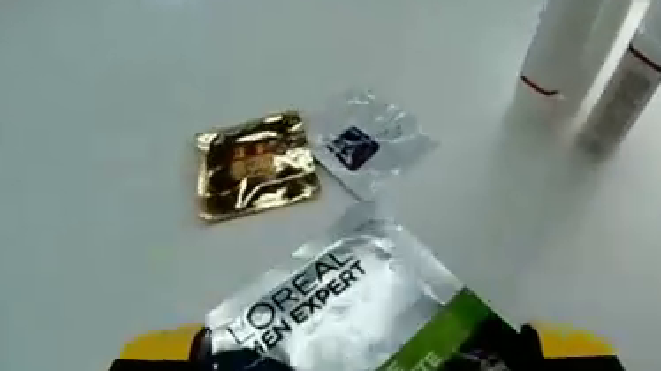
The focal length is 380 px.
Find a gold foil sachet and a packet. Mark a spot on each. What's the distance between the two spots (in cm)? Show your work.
Gold foil sachet: at (257, 165), depth ≈ 19.9 cm
Packet: at (366, 138), depth ≈ 21.6 cm
Difference in the image plane ≈ 6.2 cm
Depth difference = 21.6 − 19.9 = 1.7 cm
Straight-line distance = √(difference in the image plane² + depth difference²) = √(6.2² + 1.7²) = 6.4 cm
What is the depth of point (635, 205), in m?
0.195
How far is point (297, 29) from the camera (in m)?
0.291
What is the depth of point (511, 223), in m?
0.184
